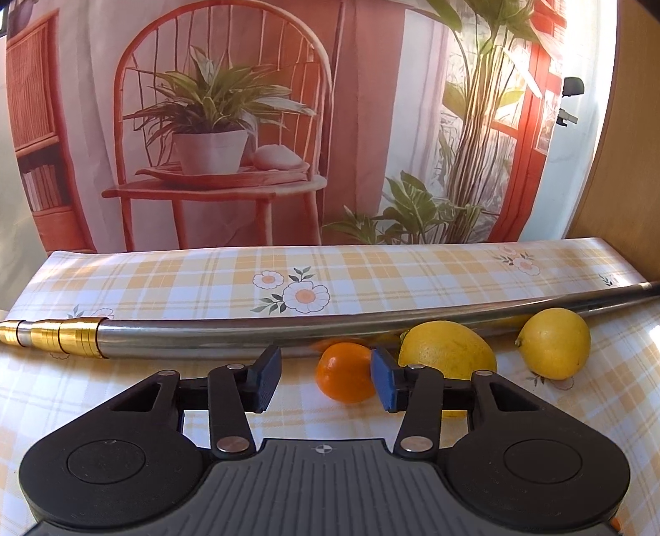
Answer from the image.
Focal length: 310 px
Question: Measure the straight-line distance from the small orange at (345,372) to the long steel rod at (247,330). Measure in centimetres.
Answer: 6.6 centimetres

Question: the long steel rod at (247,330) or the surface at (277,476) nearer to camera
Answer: the surface at (277,476)

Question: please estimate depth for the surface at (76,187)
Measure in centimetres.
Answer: 48.2 centimetres

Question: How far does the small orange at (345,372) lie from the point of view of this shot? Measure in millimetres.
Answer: 167 millimetres

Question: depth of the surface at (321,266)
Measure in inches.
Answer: 11.6 inches

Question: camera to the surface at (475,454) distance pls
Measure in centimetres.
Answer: 5.2 centimetres

